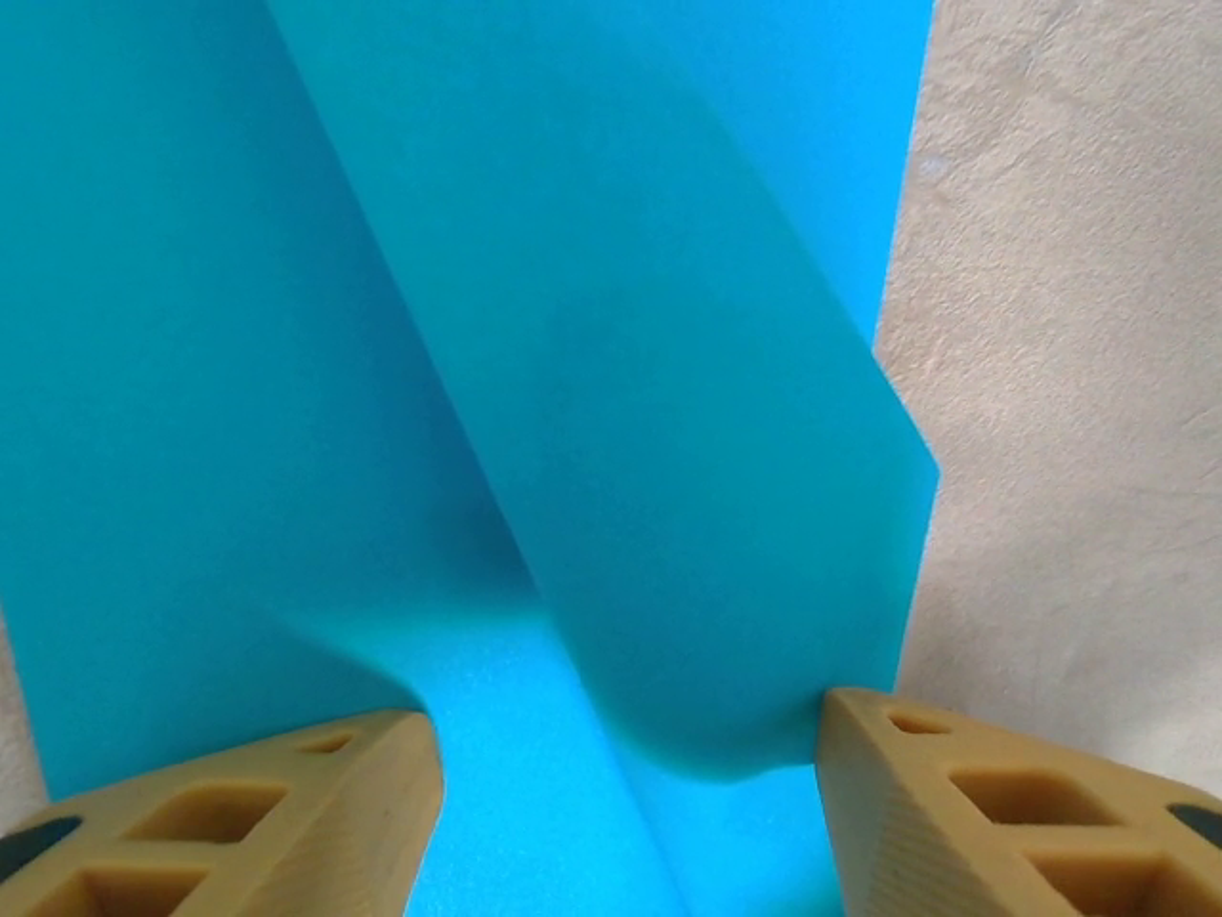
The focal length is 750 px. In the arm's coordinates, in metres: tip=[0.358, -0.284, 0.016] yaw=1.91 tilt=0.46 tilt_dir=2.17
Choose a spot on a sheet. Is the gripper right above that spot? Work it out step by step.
Sheet: pixel (573, 383)
Spot straight below the gripper: (587, 693)
Error right in the image: about -0.002 m
Error up in the image: about 0.043 m
Image right, in the arm's axes = (cos(yaw), sin(yaw)) = (cos(1.91), sin(1.91)) = (-0.333, 0.943)
Image up, in the arm's axes = (-sin(yaw), cos(yaw)) = (-0.943, -0.333)
Move = error right * image right + error up * image up = -0.002 * (-0.333, 0.943) + 0.043 * (-0.943, -0.333) = (-0.040, -0.016) m
Goal = tip + move = (0.358, -0.284) + (-0.040, -0.016) = (0.318, -0.300) m
Length of the move = sqrt((-0.040)^2 + (-0.016)^2) = 0.043 m
Lined up (within 0.02 m)? 0.043 >= 0.02, so no
